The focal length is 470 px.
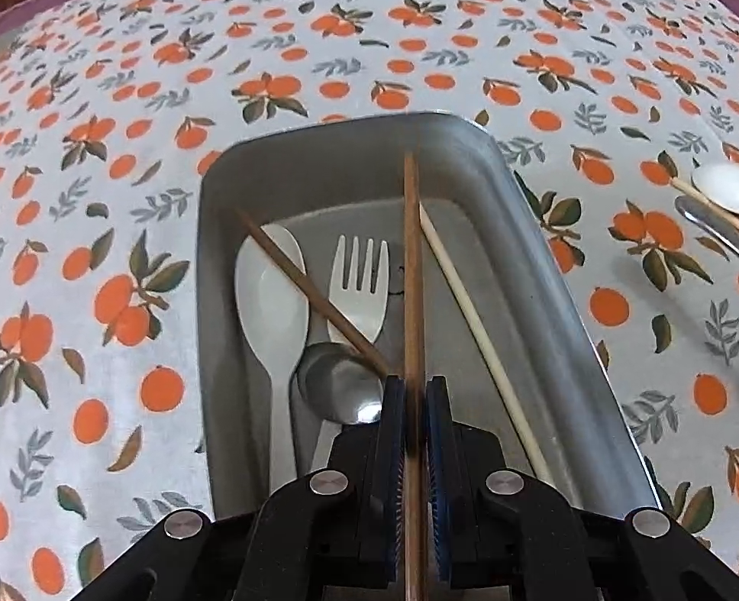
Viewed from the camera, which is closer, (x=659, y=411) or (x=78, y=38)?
(x=659, y=411)

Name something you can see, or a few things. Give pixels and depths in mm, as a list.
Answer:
- white fork (363, 281): 195 mm
- dark brown chopstick (412, 289): 147 mm
- pale chopstick (485, 346): 190 mm
- white spoon (267, 289): 193 mm
- orange-print cloth (33, 227): 242 mm
- metal spoon (336, 385): 187 mm

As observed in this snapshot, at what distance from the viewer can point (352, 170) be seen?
0.214 metres

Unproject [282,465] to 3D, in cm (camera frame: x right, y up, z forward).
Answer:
(-3.4, -6.2, 16.8)

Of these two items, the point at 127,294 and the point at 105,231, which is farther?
the point at 105,231

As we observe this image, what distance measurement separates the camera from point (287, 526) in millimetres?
71

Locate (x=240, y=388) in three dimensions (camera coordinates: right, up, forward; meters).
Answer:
(-0.052, -0.035, 0.179)

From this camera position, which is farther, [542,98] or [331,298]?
[542,98]

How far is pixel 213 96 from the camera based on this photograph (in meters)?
0.294

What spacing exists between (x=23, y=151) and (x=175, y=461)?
0.289 m

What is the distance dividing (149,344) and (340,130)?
13.0 cm

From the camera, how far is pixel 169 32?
35.7 cm

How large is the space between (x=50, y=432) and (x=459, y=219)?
227 millimetres

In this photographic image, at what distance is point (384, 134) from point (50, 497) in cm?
22.6

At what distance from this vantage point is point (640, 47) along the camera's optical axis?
0.331m

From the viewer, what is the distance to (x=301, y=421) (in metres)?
0.180

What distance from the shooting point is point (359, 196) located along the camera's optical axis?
9.00 inches

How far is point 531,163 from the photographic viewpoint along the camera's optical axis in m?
0.250
